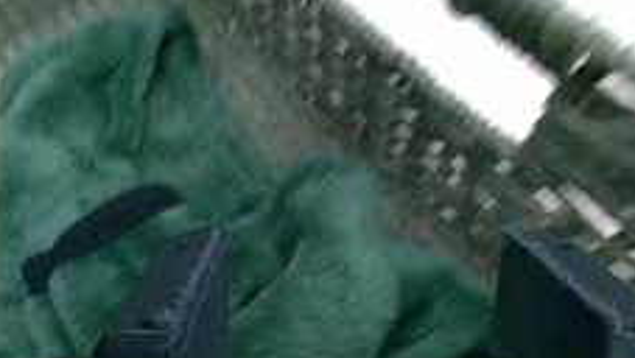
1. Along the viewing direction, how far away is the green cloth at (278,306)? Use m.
0.159
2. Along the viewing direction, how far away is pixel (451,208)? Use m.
0.203
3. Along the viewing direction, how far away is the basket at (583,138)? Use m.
0.137
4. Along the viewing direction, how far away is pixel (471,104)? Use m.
0.169
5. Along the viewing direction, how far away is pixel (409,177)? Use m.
0.214
